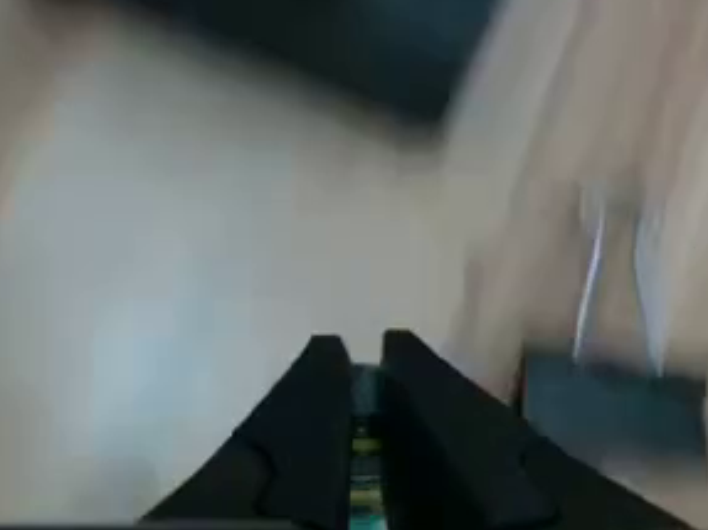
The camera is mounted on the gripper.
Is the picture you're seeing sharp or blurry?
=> It's very blurry, with most of the scene smeared and out of focus.
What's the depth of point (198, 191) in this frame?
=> About 16.5 centimetres.
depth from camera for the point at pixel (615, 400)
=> About 15.0 centimetres.
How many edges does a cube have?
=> A cube has twelve edges.
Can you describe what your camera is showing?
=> I see my black gripper fingers with something striped in yellow and teal between them, above a blurry pale and light brown scene with a dark shape at the top and a dark object with two thin, shiny, light-coloured pieces on the right.
